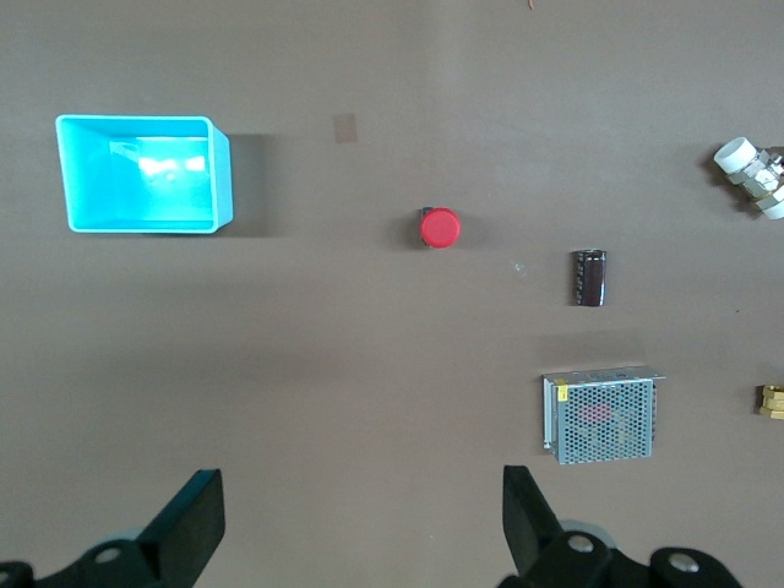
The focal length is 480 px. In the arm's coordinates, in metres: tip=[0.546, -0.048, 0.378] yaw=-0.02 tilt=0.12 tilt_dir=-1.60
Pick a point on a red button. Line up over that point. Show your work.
Red button: pixel (439, 227)
Going straight down, the gripper lands at: (386, 284)
Error right in the picture: about 0.053 m
Error up in the picture: about 0.067 m
Picture right, in the arm's axes = (cos(yaw), sin(yaw)) = (cos(-0.02), sin(-0.02)) = (1.000, -0.020)
Picture up, in the arm's axes = (-sin(yaw), cos(yaw)) = (0.020, 1.000)
Move = error right * picture right + error up * picture up = 0.053 * (1.000, -0.020) + 0.067 * (0.020, 1.000) = (0.054, 0.066) m
Target = tip + move = (0.546, -0.048) + (0.054, 0.066) = (0.600, 0.018) m
Length of the move = sqrt(0.054^2 + 0.066^2) = 0.085 m
Lined up to begin with (within 0.02 m)? 0.085 >= 0.02, so no
